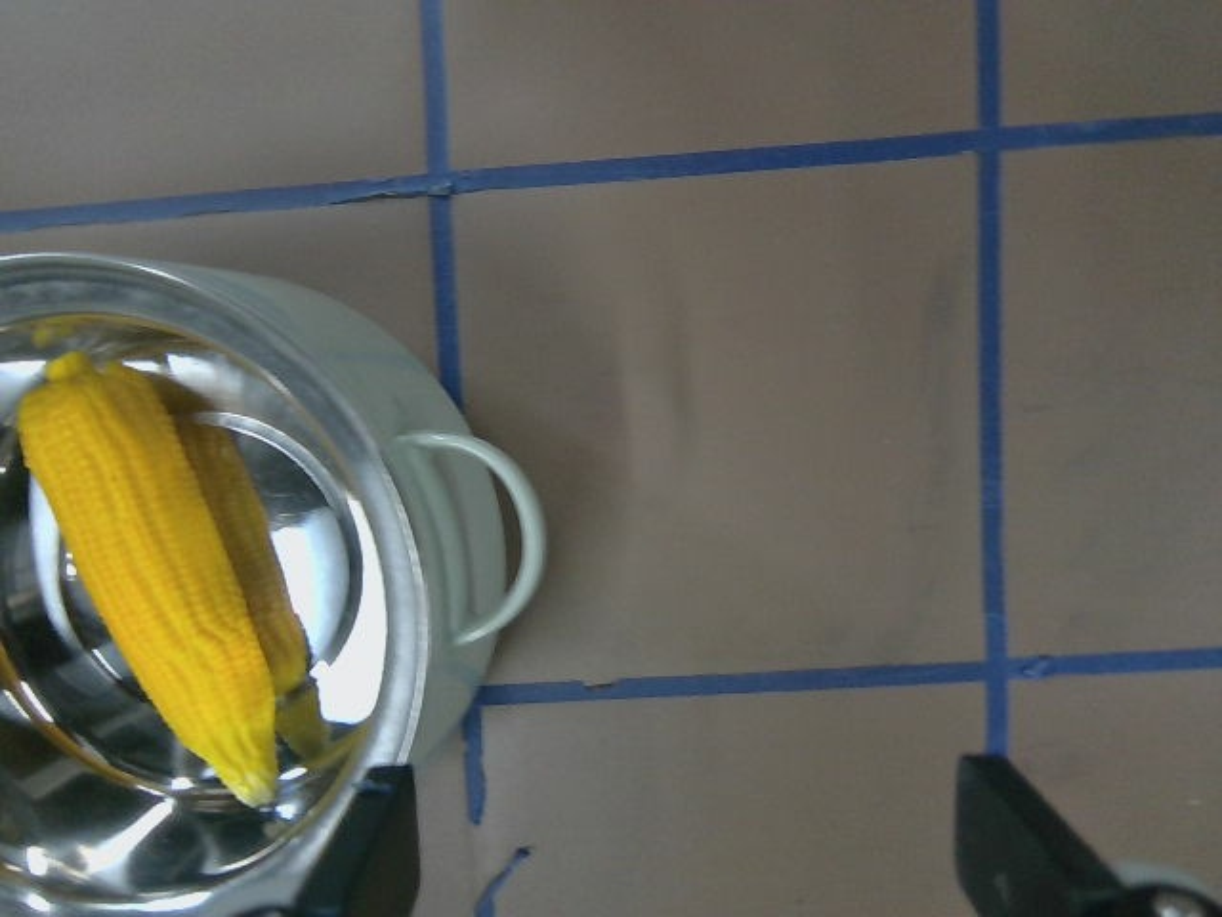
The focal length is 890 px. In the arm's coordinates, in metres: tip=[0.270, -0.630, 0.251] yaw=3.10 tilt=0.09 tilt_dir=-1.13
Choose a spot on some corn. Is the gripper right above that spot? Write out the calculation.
Corn: pixel (104, 449)
Where the gripper would land: (669, 574)
Offset right in the image ≈ -0.203 m
Offset up in the image ≈ 0.062 m
Image right, in the arm's axes = (cos(yaw), sin(yaw)) = (cos(3.10), sin(3.10)) = (-0.999, 0.042)
Image up, in the arm's axes = (-sin(yaw), cos(yaw)) = (-0.042, -0.999)
Move = offset right × image right + offset up × image up = -0.203 × (-0.999, 0.042) + 0.062 × (-0.042, -0.999) = (0.200, -0.070) m
Goal = tip + move = (0.270, -0.630) + (0.200, -0.070) = (0.470, -0.700) m
Length of the move = √(0.200² + (-0.070)²) = 0.212 m
Lined up (within 0.02 m)? 0.212 ≥ 0.02, so no
